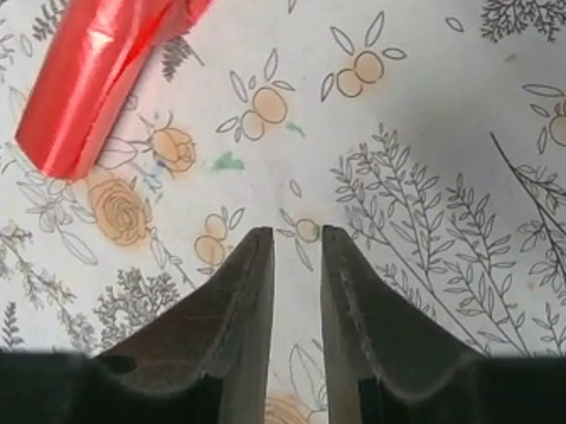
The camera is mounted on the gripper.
> What is the depth value of the spot at pixel (427, 322)?
Depth: 9.4 centimeters.
> Is the spot at pixel (206, 201) out past 30 centimeters from the camera? Write 1 for yes and 0 for no.
0
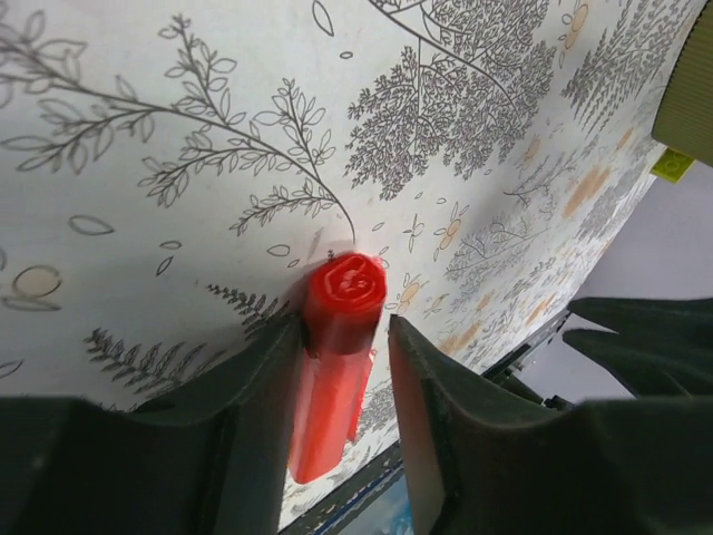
> What is the depth value of the spot at pixel (129, 341)?
Depth: 10.5 centimeters.
> Is the spot at pixel (228, 362) out past 6 centimeters from the camera? Write 1 for yes and 0 for no.
1
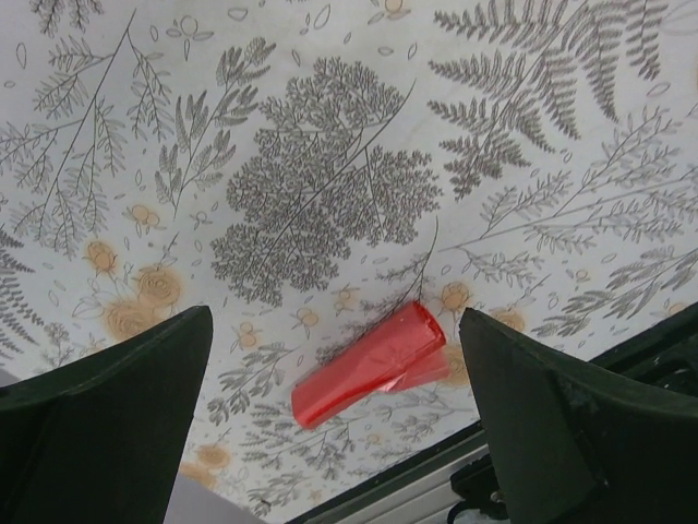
> What is the depth value of the spot at pixel (46, 276)?
Depth: 27.8 centimeters.
> Is the spot at pixel (244, 497) out past 20 centimeters from the camera? Write 1 for yes and 0 for no.
1
